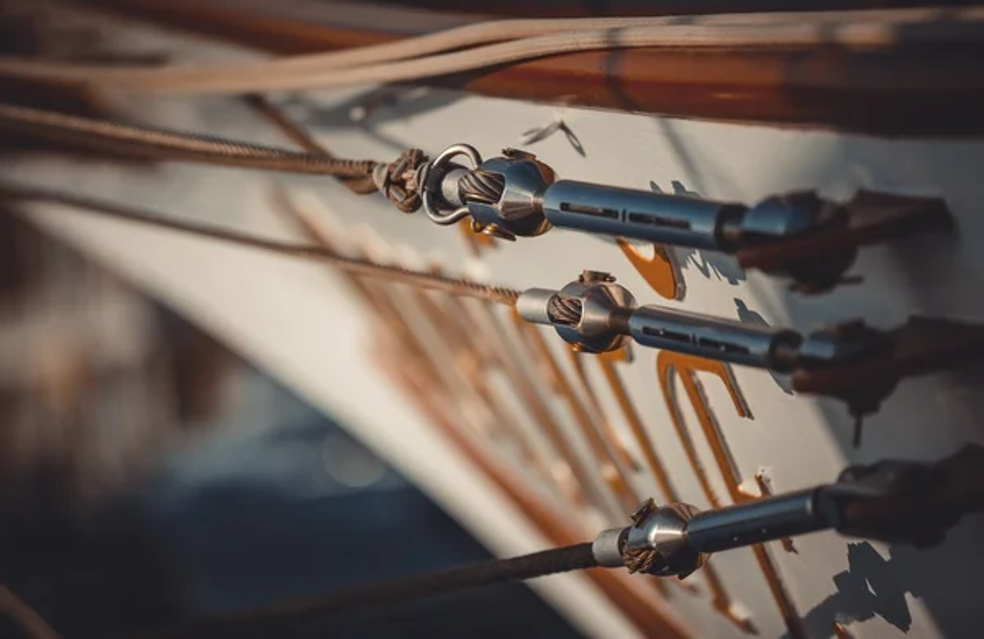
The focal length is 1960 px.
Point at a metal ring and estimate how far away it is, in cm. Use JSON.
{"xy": [440, 164], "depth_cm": 149.5}
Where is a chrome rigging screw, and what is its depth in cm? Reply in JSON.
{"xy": [671, 218], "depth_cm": 131.9}
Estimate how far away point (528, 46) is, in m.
1.55
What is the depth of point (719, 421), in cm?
160.6
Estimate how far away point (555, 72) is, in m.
1.53
